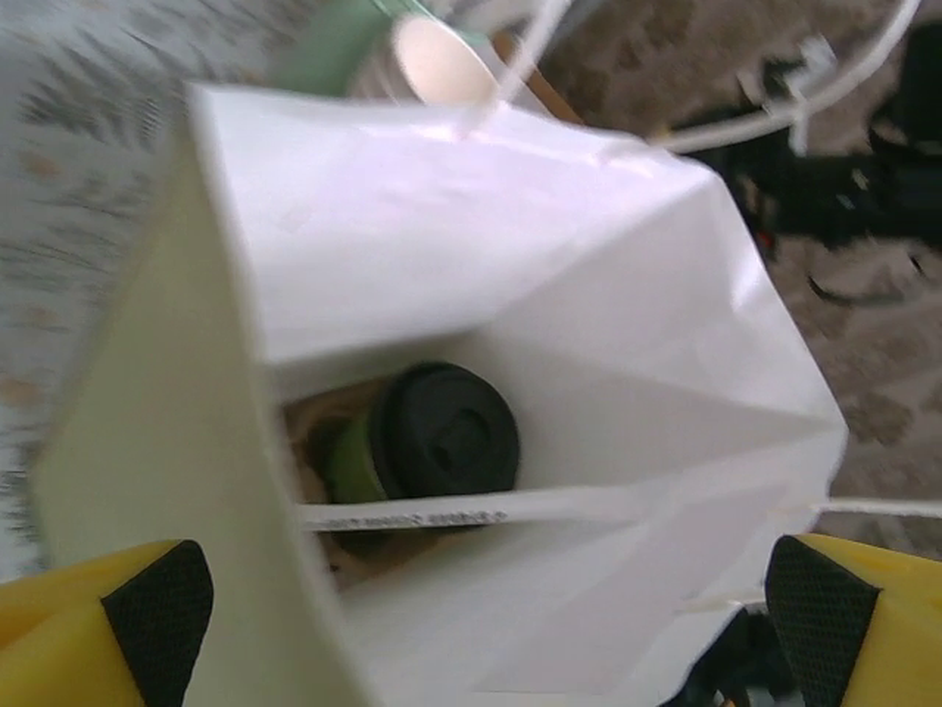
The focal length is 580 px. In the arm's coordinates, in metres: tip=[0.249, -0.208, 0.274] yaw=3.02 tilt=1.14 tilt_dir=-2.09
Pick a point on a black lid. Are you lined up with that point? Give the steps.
Black lid: pixel (443, 430)
Spot straight below the gripper: (127, 653)
Gap right in the image ≈ 0.088 m
Gap up in the image ≈ 0.093 m
Image right, in the arm's axes = (cos(yaw), sin(yaw)) = (cos(3.02), sin(3.02)) = (-0.993, 0.121)
Image up, in the arm's axes = (-sin(yaw), cos(yaw)) = (-0.121, -0.993)
Move = gap right × image right + gap up × image up = 0.088 × (-0.993, 0.121) + 0.093 × (-0.121, -0.993) = (-0.099, -0.082) m
New position = tip + move = (0.249, -0.208) + (-0.099, -0.082) = (0.150, -0.290) m
Length of the move = √((-0.099)² + (-0.082)²) = 0.129 m
Lined up (within 0.02 m)? 0.129 ≥ 0.02, so no
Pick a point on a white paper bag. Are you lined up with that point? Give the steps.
White paper bag: pixel (593, 295)
Spot straight below the gripper: (127, 653)
Gap right in the image ≈ 0.120 m
Gap up in the image ≈ 0.146 m
Image right, in the arm's axes = (cos(yaw), sin(yaw)) = (cos(3.02), sin(3.02)) = (-0.993, 0.121)
Image up, in the arm's axes = (-sin(yaw), cos(yaw)) = (-0.121, -0.993)
Move = gap right × image right + gap up × image up = 0.120 × (-0.993, 0.121) + 0.146 × (-0.121, -0.993) = (-0.137, -0.130) m
New position = tip + move = (0.249, -0.208) + (-0.137, -0.130) = (0.112, -0.338) m
Length of the move = √((-0.137)² + (-0.130)²) = 0.189 m
Lined up (within 0.02 m)? 0.189 ≥ 0.02, so no
